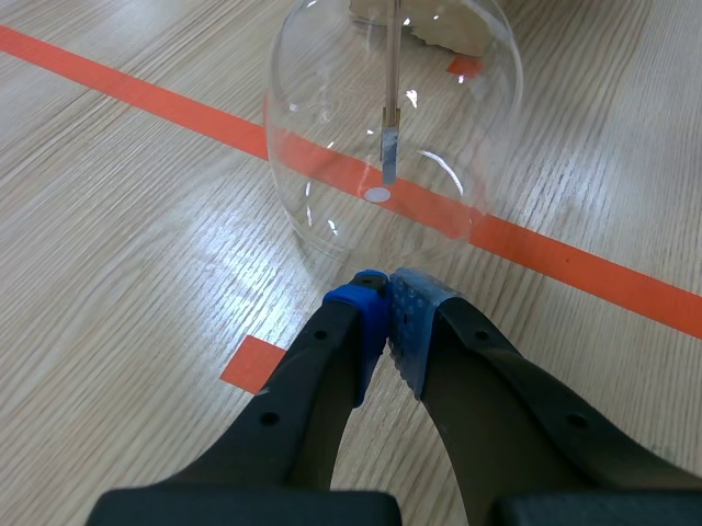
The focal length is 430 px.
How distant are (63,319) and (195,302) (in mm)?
54

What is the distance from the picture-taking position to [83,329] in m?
0.170

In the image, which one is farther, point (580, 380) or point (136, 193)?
point (136, 193)

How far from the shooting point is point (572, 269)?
0.594 feet

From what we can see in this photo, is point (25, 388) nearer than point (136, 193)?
Yes

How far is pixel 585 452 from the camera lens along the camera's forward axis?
70 mm

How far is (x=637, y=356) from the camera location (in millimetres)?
161

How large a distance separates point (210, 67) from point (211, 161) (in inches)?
3.09

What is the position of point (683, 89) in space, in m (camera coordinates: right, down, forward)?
(0.185, -0.103, 0.239)

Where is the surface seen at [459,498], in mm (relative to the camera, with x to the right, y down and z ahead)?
(34, 73, 138)

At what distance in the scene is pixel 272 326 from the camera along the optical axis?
17.0cm

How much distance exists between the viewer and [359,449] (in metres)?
0.146

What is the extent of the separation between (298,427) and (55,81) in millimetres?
277

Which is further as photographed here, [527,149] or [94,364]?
[527,149]

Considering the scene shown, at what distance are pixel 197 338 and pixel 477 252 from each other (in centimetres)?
12.1

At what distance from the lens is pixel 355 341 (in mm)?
120

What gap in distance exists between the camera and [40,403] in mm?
156

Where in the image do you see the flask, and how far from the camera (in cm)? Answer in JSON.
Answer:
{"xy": [330, 164], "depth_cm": 21.2}
